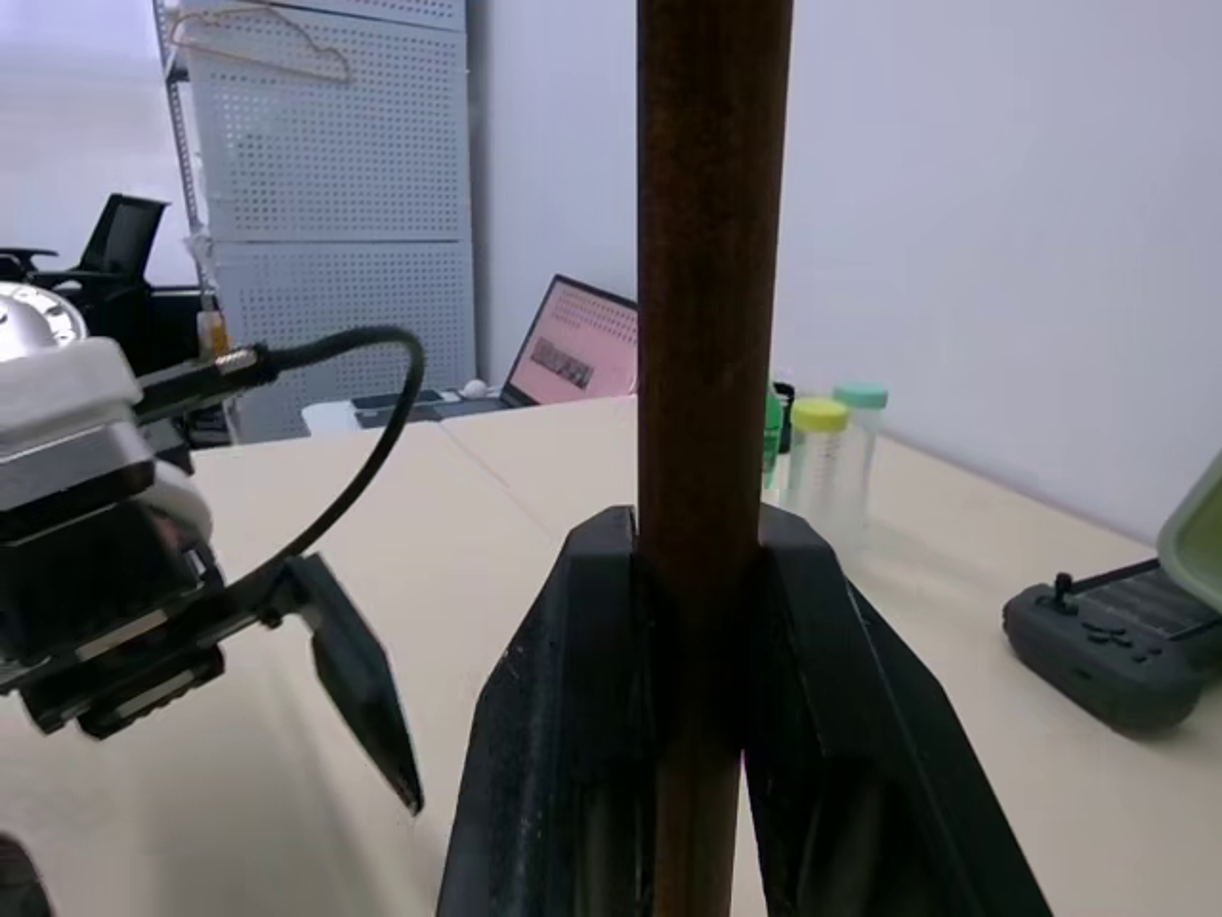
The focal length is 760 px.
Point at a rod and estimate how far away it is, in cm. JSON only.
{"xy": [711, 56], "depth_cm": 6.1}
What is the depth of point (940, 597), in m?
0.47
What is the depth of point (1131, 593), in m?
0.44
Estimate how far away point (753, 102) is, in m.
0.06
